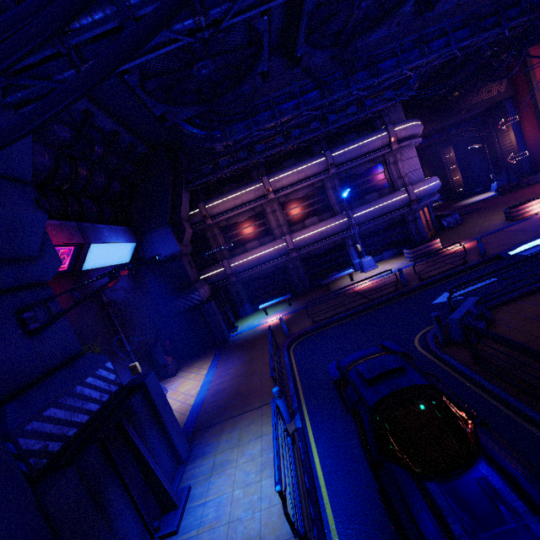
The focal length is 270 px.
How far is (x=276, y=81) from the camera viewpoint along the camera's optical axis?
14508 millimetres

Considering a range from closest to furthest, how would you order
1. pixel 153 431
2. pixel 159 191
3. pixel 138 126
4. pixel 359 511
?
pixel 359 511
pixel 153 431
pixel 138 126
pixel 159 191

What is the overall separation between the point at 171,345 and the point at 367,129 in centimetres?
2098

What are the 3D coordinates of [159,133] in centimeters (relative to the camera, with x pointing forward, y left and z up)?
(1502, 612, 758)

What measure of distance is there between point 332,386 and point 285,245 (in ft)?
41.9

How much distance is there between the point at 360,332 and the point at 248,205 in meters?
12.7

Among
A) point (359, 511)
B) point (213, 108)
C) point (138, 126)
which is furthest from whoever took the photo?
point (138, 126)

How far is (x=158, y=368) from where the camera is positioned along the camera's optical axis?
48.9 ft

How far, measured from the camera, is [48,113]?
75.5 inches

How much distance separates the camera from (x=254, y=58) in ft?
35.0

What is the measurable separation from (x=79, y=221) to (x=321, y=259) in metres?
16.0

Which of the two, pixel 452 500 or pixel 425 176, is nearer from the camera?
pixel 452 500

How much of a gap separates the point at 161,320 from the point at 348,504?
15.0m

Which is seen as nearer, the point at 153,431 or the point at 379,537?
the point at 379,537

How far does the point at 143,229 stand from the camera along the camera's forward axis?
1667cm

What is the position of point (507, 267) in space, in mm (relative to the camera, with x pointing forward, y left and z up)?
(9070, -7979, 99)

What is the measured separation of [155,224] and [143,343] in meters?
7.08

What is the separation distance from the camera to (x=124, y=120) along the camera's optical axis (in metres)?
12.6

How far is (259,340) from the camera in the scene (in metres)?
15.1

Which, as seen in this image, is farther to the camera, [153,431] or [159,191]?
[159,191]

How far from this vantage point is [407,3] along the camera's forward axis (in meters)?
10.5

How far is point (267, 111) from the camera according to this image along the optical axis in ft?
42.2

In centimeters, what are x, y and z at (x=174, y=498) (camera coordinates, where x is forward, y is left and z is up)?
(624, 221, -528)
